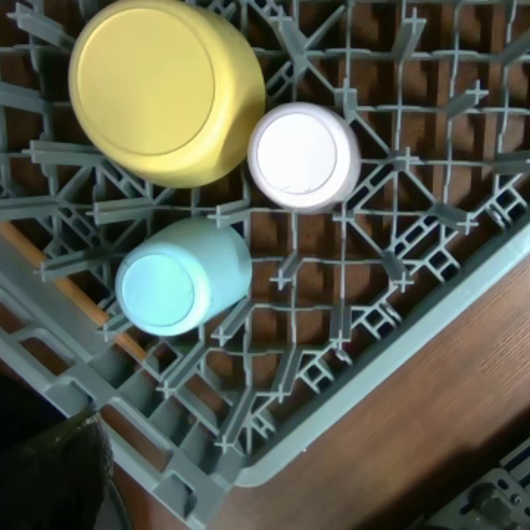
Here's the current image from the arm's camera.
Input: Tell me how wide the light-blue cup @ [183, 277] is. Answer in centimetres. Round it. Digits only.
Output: 6
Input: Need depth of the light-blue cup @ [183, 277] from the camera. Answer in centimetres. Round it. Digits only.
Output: 28
